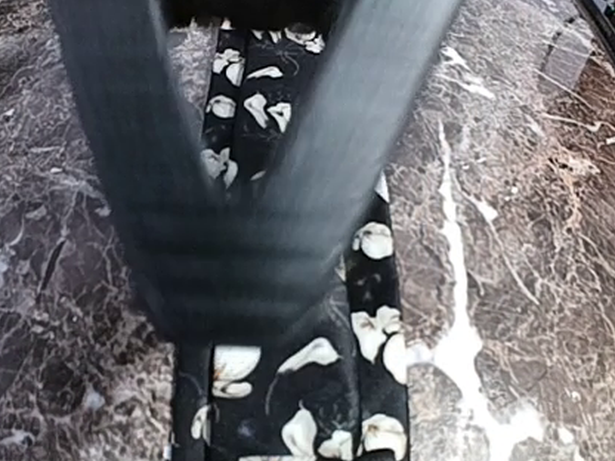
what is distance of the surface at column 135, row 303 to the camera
about 12.7 cm
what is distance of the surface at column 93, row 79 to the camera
about 4.0 cm
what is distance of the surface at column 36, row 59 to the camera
about 19.6 cm
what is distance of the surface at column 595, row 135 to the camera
about 21.0 cm
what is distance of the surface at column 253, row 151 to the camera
about 16.2 cm
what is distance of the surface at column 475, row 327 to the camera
about 13.6 cm
